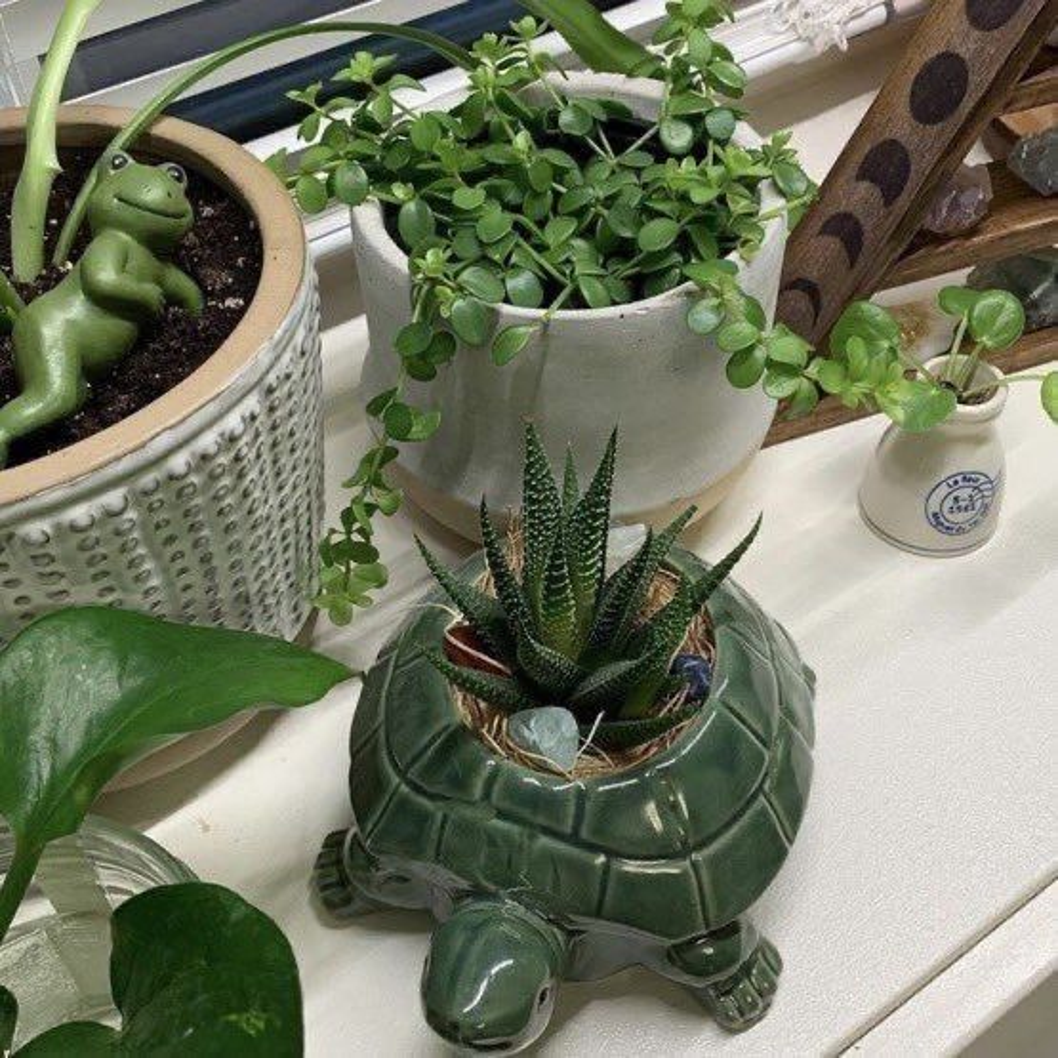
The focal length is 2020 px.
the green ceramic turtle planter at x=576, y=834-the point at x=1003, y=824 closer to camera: The green ceramic turtle planter at x=576, y=834
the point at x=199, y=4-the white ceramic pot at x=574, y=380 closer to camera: The white ceramic pot at x=574, y=380
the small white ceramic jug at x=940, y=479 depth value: 71cm
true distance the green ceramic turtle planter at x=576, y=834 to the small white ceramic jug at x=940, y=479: 22cm
